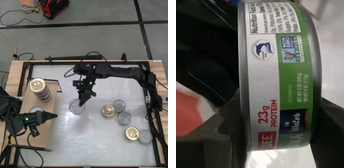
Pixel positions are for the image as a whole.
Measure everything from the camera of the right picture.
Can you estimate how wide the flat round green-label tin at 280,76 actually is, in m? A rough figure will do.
0.03 m
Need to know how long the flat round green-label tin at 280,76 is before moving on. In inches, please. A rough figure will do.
3 in
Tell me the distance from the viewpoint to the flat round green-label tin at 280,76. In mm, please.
74 mm
